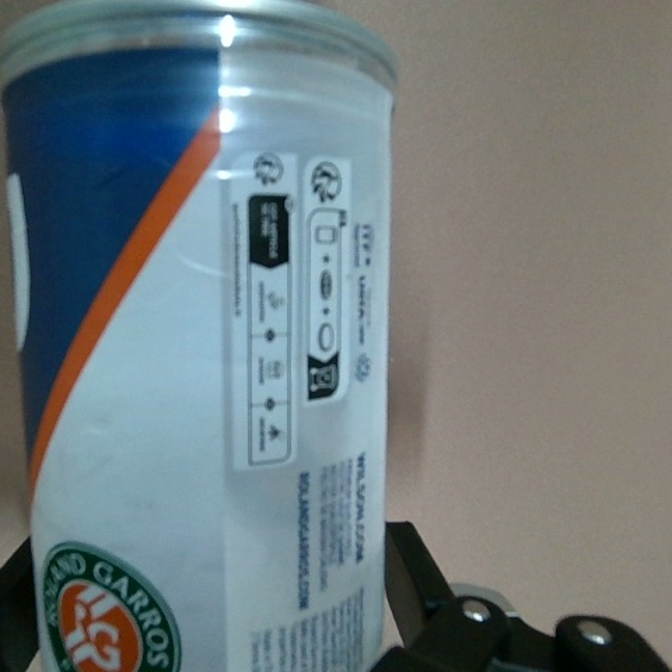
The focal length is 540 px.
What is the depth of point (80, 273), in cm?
9.0
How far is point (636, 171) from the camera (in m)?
0.17
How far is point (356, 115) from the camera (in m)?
0.10
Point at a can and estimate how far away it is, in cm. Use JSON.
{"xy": [198, 143], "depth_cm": 8.5}
